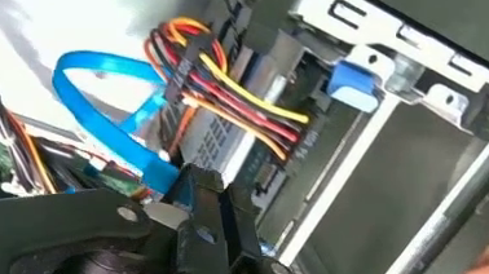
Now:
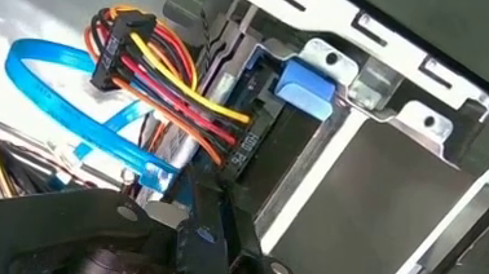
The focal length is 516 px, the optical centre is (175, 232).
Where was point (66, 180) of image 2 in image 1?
[101, 168]
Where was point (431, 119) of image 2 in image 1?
[451, 97]
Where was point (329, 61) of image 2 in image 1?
[370, 61]
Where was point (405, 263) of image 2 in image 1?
[432, 215]
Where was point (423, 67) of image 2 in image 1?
[450, 62]
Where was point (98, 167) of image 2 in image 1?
hidden
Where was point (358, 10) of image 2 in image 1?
[401, 24]
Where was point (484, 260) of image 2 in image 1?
out of view
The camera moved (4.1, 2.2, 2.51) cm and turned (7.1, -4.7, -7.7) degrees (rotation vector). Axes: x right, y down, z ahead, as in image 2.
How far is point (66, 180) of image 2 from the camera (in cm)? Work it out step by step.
Match in image 1: (101, 168)
Lens distortion: small
With the camera's turn undone = (101, 168) rotated by (-7.1, 4.7, 7.7) degrees = (149, 226)
Shift in x = 149 - 66 = 83 px
Pixels from centre = 149 - 175 = -26 px
Depth = (focal length * move right - pixels from centre * move ahead) / shift = (516 * 4.1 - (-26) * 2.51) / 83 = (2115.6 - (-65.26)) / 83 = 2180.86 / 83 = 26.3 cm
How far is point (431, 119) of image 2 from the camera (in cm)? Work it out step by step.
Match in image 1: (451, 97)
Lens distortion: small
With the camera's turn undone = (451, 97) rotated by (-7.1, 4.7, 7.7) degrees = (514, 200)
Shift in x = 514 - 431 = 83 px
Pixels from centre = 514 - 175 = 339 px
Depth = (focal length * move right - pixels from centre * move ahead) / shift = (516 * 4.1 - 339 * 2.51) / 83 = (2115.6 - 850.89) / 83 = 1264.71 / 83 = 15.2 cm
